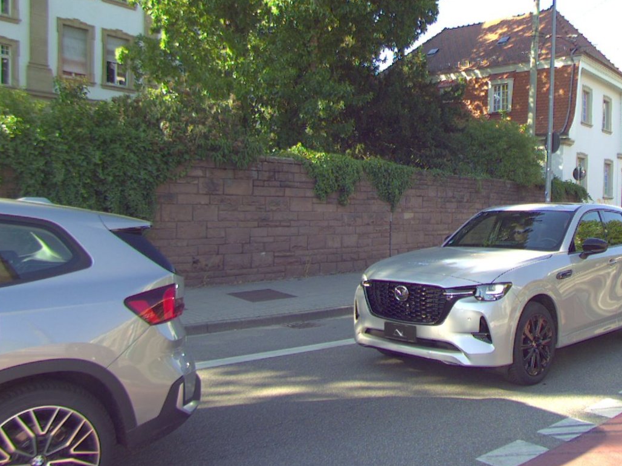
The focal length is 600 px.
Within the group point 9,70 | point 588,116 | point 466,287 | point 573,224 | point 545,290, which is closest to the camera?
point 466,287

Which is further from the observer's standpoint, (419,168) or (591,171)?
(591,171)

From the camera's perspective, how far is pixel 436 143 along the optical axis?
62.0 feet

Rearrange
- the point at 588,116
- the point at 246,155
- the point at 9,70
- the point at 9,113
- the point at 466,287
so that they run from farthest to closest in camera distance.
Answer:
the point at 9,70 → the point at 588,116 → the point at 246,155 → the point at 9,113 → the point at 466,287

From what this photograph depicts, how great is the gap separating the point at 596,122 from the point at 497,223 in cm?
2334

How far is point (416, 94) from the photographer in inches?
718

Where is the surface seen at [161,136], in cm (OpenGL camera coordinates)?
(-255, 161, -1068)

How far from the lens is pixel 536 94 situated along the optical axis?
75.0ft

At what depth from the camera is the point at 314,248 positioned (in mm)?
12863

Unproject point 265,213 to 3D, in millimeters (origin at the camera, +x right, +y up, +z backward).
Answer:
(-872, 372, -11969)

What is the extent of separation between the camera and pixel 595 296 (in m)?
6.01

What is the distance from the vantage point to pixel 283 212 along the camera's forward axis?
12246mm

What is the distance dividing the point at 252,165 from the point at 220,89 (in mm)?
5392

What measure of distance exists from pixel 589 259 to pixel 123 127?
7.68 m

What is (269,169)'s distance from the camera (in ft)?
39.4

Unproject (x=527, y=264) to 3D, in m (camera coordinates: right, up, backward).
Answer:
(1.97, -0.28, -5.28)

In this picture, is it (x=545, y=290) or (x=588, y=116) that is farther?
(x=588, y=116)

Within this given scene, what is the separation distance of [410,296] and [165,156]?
253 inches

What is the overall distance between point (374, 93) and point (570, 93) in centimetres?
1207

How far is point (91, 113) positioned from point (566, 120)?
2026 centimetres

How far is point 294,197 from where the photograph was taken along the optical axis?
1242 cm

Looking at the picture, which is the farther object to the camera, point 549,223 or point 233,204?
point 233,204

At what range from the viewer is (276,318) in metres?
8.88
